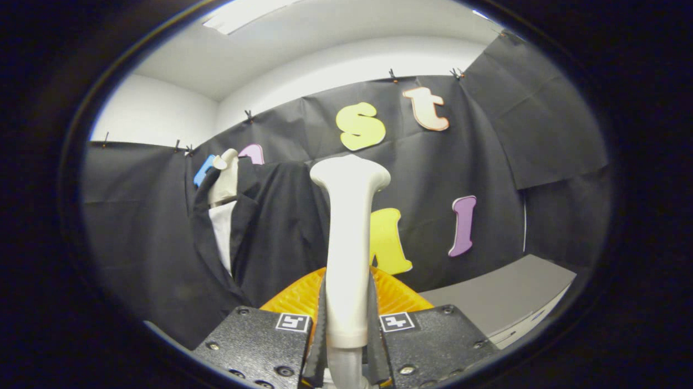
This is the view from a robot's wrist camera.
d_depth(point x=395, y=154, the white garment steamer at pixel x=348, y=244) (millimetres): 551
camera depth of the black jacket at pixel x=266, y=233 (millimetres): 287
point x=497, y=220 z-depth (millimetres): 557
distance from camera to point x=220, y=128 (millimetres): 1429
